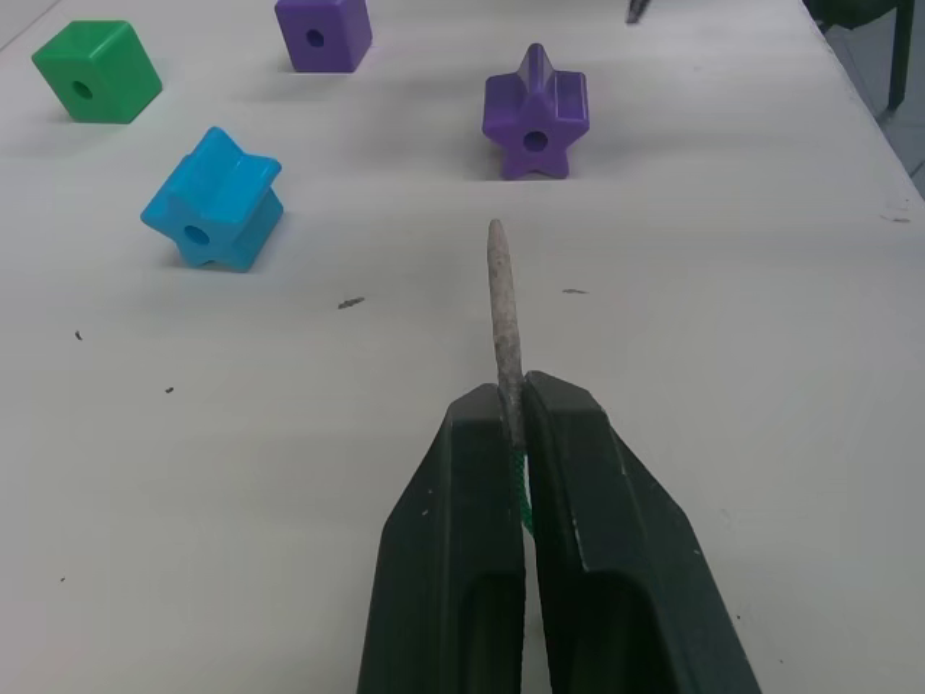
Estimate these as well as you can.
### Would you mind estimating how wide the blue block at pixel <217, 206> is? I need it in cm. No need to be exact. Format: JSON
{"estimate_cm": 3}

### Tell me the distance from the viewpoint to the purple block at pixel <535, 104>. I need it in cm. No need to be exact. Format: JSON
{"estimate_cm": 16}

